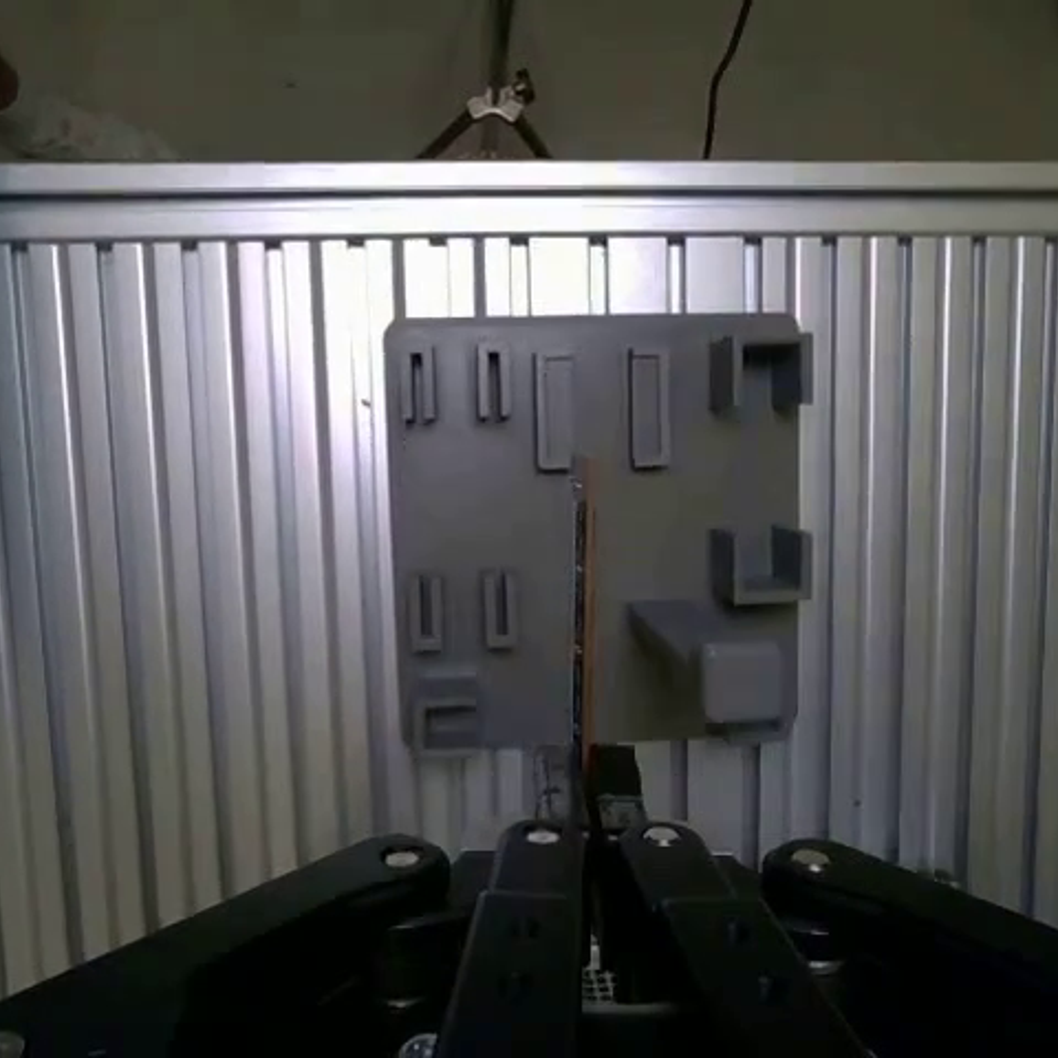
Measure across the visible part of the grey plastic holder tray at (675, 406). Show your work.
Physical span ≈ 19.8 cm
Opposite edges: (394, 536), (797, 528)
Span in pixels = √((797 − 394)² + (536 − 528)²) = 403 px
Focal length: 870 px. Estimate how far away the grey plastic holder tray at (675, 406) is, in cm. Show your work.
Distance = focal length × physical span ÷ span in pixels = 870 × 19.8 ÷ 403 = 42.7 cm
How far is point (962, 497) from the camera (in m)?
0.455
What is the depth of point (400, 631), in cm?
43.3
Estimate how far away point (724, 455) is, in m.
0.437
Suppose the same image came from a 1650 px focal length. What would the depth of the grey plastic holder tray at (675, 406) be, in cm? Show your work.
Distance = focal length × physical span ÷ span in pixels = 1650 × 19.8 ÷ 403 = 81.1 cm
